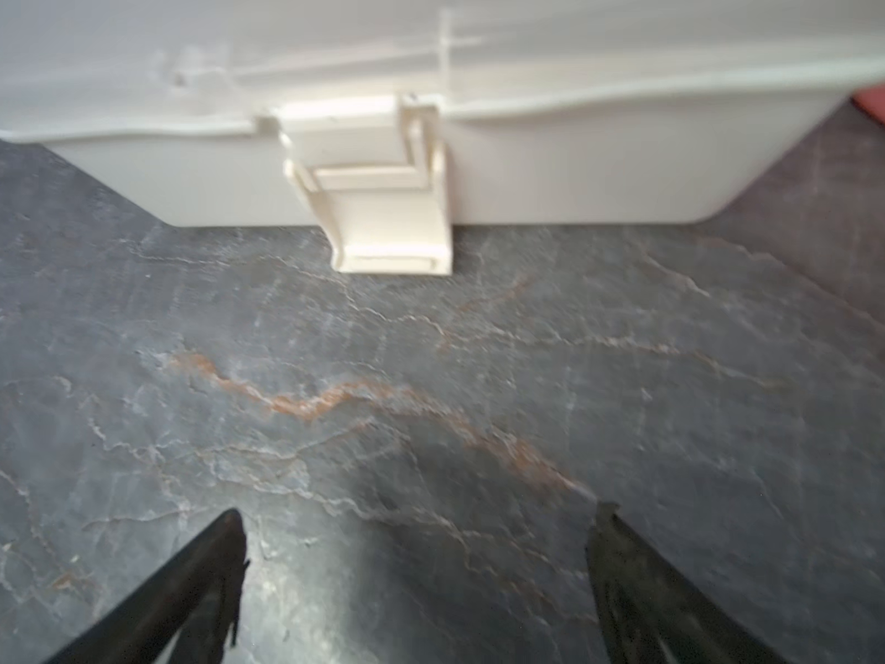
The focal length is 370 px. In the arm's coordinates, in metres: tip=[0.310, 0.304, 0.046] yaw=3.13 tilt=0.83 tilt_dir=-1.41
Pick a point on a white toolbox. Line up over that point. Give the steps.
White toolbox: at (383, 120)
Going straight down, the gripper lands at: (430, 521)
Offset right in the image ≈ 0.000 m
Offset up in the image ≈ 0.084 m
Image right, in the arm's axes = (cos(yaw), sin(yaw)) = (cos(3.13), sin(3.13)) = (-1.000, 0.012)
Image up, in the arm's axes = (-sin(yaw), cos(yaw)) = (-0.012, -1.000)
Move = offset right · image right + offset up · image up = 0.000 · (-1.000, 0.012) + 0.084 · (-0.012, -1.000) = (-0.001, -0.084) m
Goal = tip + move = (0.310, 0.304) + (-0.001, -0.084) = (0.309, 0.220) m
Distance to move = √((-0.001)² + (-0.084)²) = 0.084 m
Lined up already (within 0.02 m)? 0.084 ≥ 0.02, so no
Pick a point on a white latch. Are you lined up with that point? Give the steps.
White latch: at (364, 164)
Going straight down, the gripper lands at: (430, 521)
Offset right in the image ≈ -0.010 m
Offset up in the image ≈ 0.089 m
Image right, in the arm's axes = (cos(yaw), sin(yaw)) = (cos(3.13), sin(3.13)) = (-1.000, 0.012)
Image up, in the arm's axes = (-sin(yaw), cos(yaw)) = (-0.012, -1.000)
Move = offset right · image right + offset up · image up = -0.010 · (-1.000, 0.012) + 0.089 · (-0.012, -1.000) = (0.009, -0.089) m
Goal = tip + move = (0.310, 0.304) + (0.009, -0.089) = (0.319, 0.215) m
Distance to move = √(0.009² + (-0.089)²) = 0.089 m
Lined up (within 0.02 m)? 0.089 ≥ 0.02, so no
